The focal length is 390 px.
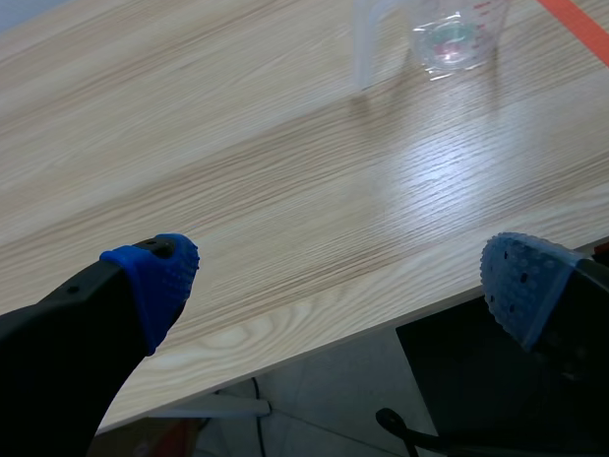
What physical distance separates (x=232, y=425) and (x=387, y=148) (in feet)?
2.914

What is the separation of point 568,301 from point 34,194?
47.9 centimetres

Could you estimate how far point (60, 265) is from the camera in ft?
1.180

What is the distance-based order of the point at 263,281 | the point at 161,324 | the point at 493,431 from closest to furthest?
the point at 161,324 → the point at 263,281 → the point at 493,431

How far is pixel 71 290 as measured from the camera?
79 millimetres

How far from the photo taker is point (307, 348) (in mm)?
267

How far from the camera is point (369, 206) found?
0.989ft

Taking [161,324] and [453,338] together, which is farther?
[453,338]

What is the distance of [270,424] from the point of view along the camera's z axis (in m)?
0.938

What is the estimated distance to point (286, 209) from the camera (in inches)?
12.61

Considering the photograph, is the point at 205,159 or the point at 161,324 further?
the point at 205,159

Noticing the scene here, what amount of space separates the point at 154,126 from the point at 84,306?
37.1 cm

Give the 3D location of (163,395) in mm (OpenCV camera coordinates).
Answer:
(-103, 122, 279)

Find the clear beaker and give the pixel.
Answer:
[454, 29]

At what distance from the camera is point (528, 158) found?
11.14 inches

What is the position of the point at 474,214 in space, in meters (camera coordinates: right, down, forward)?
(0.123, -0.010, 0.276)

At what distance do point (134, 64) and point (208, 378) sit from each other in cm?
38.2

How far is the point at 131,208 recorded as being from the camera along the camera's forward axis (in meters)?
0.367
